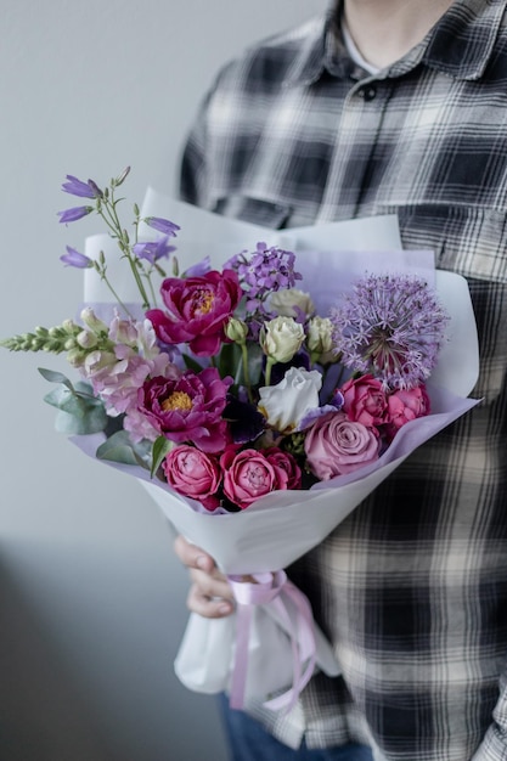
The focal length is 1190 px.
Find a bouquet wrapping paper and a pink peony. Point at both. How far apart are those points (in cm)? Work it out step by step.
Bouquet wrapping paper: pixel (289, 516), depth ≈ 106.2 cm
Pink peony: pixel (197, 310), depth ≈ 101.5 cm
Gap in the image plane ≈ 19.7 cm
Depth gap = 106.2 - 101.5 = 4.7 cm
Total distance = sqrt(gap in the image plane^2 + depth gap^2) = sqrt(19.7^2 + 4.7^2) = 20.3 cm
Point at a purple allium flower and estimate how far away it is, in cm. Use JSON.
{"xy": [390, 330], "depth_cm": 102.0}
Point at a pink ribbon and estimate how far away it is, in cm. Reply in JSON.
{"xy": [293, 629], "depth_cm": 123.2}
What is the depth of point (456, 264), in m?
1.18
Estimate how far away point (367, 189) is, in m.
1.25
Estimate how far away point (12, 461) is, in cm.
139.5
